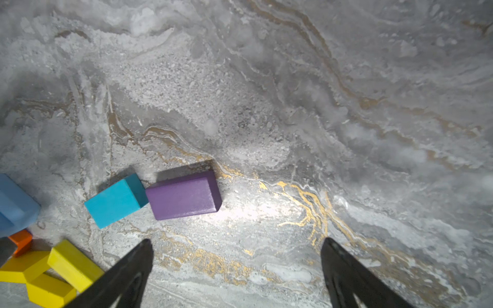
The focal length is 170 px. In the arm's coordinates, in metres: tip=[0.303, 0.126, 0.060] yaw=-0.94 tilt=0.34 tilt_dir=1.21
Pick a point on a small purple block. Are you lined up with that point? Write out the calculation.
Small purple block: pixel (183, 196)
Spot straight below the gripper: (252, 202)
Error right in the image ≈ -0.055 m
Error up in the image ≈ 0.007 m
Image right, in the arm's axes = (cos(yaw), sin(yaw)) = (cos(-0.94), sin(-0.94)) = (0.590, -0.808)
Image up, in the arm's axes = (-sin(yaw), cos(yaw)) = (0.808, 0.590)
Move = error right * image right + error up * image up = -0.055 * (0.590, -0.808) + 0.007 * (0.808, 0.590) = (-0.027, 0.049) m
Goal = tip + move = (0.303, 0.126) + (-0.027, 0.049) = (0.276, 0.175) m
Length of the move = sqrt((-0.027)^2 + 0.049^2) = 0.056 m
Lined up (within 0.02 m)? 0.056 >= 0.02, so no
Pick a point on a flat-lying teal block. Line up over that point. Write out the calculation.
Flat-lying teal block: pixel (122, 198)
Spot straight below the gripper: (252, 202)
Error right in the image ≈ -0.119 m
Error up in the image ≈ -0.002 m
Image right, in the arm's axes = (cos(yaw), sin(yaw)) = (cos(-0.94), sin(-0.94)) = (0.590, -0.808)
Image up, in the arm's axes = (-sin(yaw), cos(yaw)) = (0.808, 0.590)
Move = error right * image right + error up * image up = -0.119 * (0.590, -0.808) + (-0.002) * (0.808, 0.590) = (-0.072, 0.095) m
Goal = tip + move = (0.303, 0.126) + (-0.072, 0.095) = (0.231, 0.221) m
Length of the move = sqrt((-0.072)^2 + 0.095^2) = 0.119 m
Lined up before moving (within 0.02 m)? 0.119 >= 0.02, so no
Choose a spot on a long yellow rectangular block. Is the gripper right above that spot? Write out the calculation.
Long yellow rectangular block: pixel (50, 292)
Spot straight below the gripper: (252, 202)
Error right in the image ≈ -0.252 m
Error up in the image ≈ -0.137 m
Image right, in the arm's axes = (cos(yaw), sin(yaw)) = (cos(-0.94), sin(-0.94)) = (0.590, -0.808)
Image up, in the arm's axes = (-sin(yaw), cos(yaw)) = (0.808, 0.590)
Move = error right * image right + error up * image up = -0.252 * (0.590, -0.808) + (-0.137) * (0.808, 0.590) = (-0.259, 0.123) m
Goal = tip + move = (0.303, 0.126) + (-0.259, 0.123) = (0.044, 0.249) m
Length of the move = sqrt((-0.259)^2 + 0.123^2) = 0.287 m
Lined up (within 0.02 m)? 0.287 >= 0.02, so no
